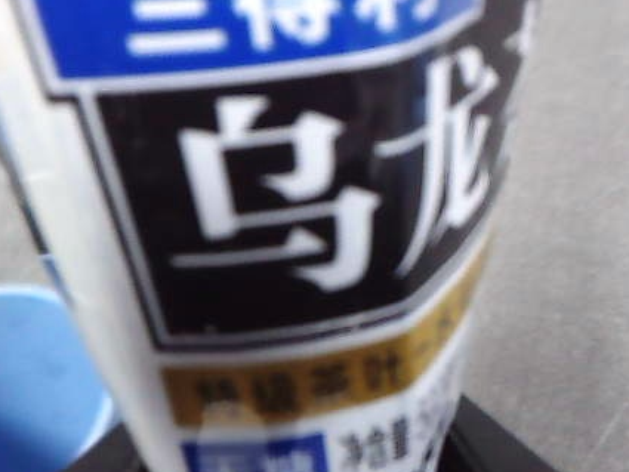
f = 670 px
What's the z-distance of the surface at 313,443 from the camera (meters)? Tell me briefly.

The estimated depth of the surface at 313,443 from the camera is 0.073 meters.

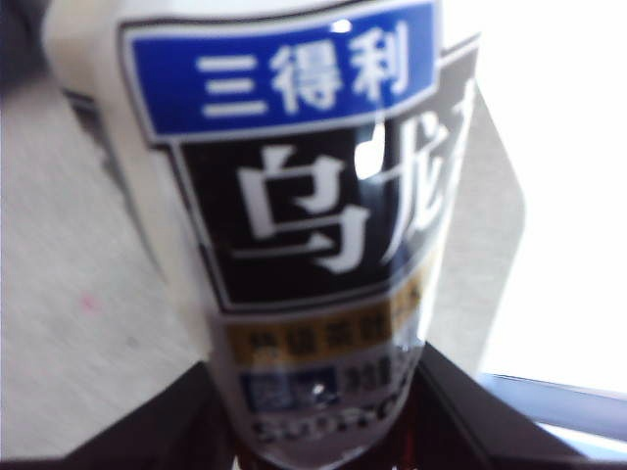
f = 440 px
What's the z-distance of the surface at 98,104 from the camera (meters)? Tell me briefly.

The estimated depth of the surface at 98,104 from the camera is 0.054 meters.

